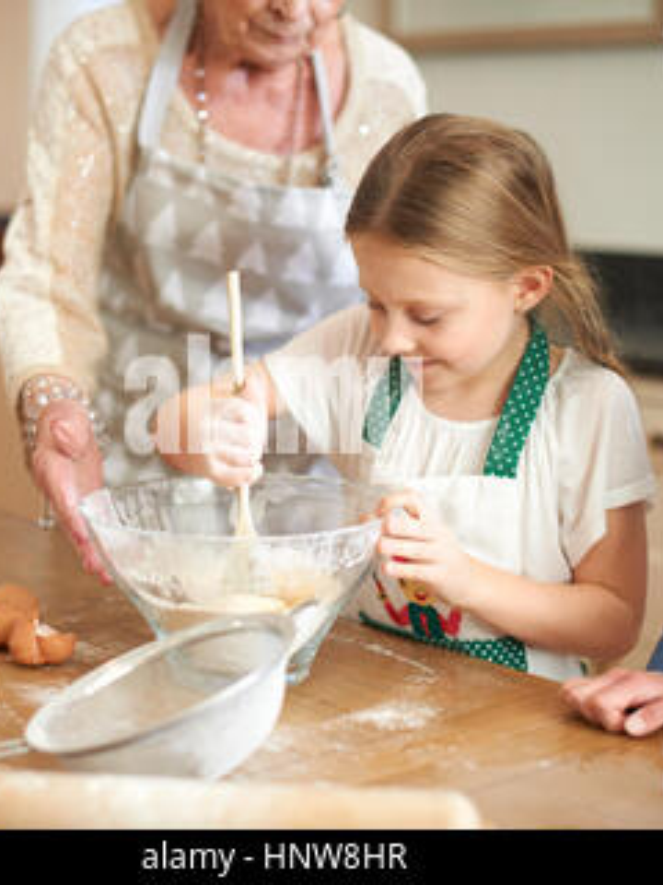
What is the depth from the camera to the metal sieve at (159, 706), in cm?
87.0
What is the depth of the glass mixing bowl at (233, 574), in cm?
101.4
